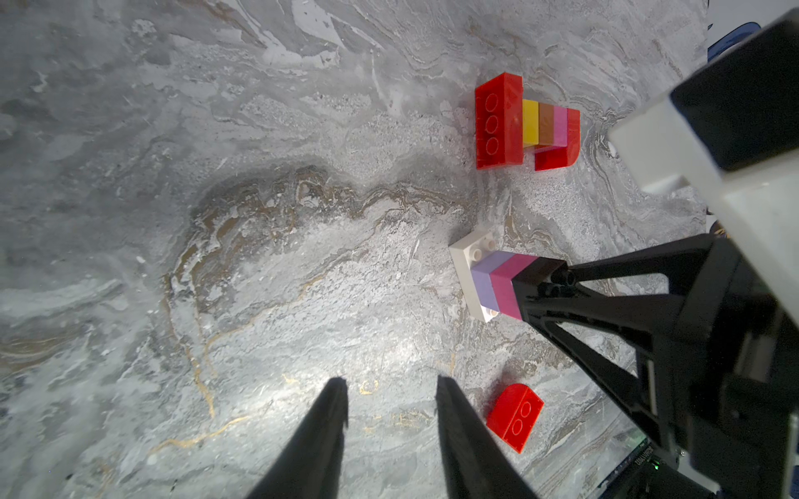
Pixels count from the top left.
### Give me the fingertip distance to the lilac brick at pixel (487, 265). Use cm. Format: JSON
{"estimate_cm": 14.3}

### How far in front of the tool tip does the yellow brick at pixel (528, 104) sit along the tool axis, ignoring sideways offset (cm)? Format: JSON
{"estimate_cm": 17.7}

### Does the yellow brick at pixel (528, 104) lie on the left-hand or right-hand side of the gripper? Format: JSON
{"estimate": "right"}

